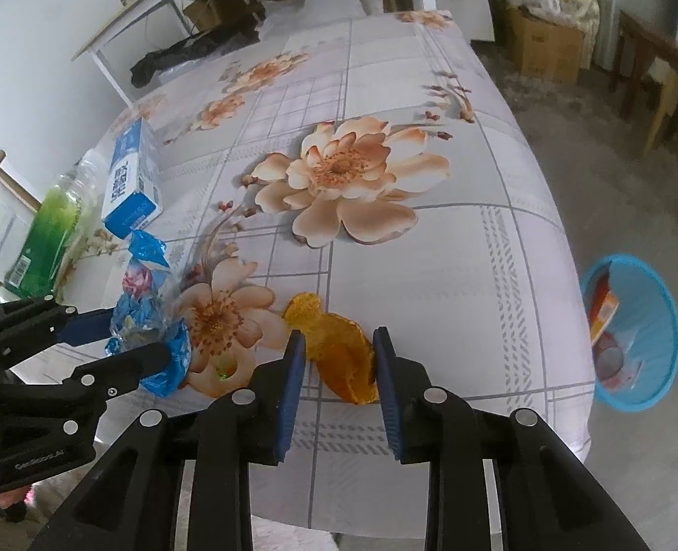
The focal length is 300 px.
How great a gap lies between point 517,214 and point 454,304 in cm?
6.5

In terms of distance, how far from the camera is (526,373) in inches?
4.10

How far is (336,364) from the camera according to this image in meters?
0.120

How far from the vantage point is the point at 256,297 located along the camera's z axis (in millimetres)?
156

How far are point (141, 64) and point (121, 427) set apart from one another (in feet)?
4.166

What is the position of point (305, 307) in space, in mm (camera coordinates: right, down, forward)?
(-16, 15, 140)

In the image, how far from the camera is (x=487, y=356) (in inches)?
4.41

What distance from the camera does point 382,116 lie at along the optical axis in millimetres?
196

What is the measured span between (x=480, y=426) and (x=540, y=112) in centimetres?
114.7

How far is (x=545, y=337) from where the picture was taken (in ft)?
0.361

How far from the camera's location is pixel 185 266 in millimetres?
181

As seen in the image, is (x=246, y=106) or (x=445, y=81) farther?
(x=246, y=106)

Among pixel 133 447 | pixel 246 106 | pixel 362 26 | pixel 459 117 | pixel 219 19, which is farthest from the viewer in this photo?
pixel 219 19

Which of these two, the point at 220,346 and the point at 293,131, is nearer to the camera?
the point at 220,346

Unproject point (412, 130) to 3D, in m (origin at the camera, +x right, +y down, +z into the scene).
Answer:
(0.049, -0.096, 0.181)

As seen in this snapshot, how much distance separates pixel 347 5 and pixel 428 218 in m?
1.233

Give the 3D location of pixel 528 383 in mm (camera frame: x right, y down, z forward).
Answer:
(78, 45, 102)

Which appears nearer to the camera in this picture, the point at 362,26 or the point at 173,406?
the point at 173,406

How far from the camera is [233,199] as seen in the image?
0.198m

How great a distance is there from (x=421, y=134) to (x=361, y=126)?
45 millimetres

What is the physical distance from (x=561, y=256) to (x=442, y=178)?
0.268 ft

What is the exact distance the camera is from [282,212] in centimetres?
17.9

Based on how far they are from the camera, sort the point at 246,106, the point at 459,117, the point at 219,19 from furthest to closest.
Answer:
the point at 219,19 → the point at 246,106 → the point at 459,117
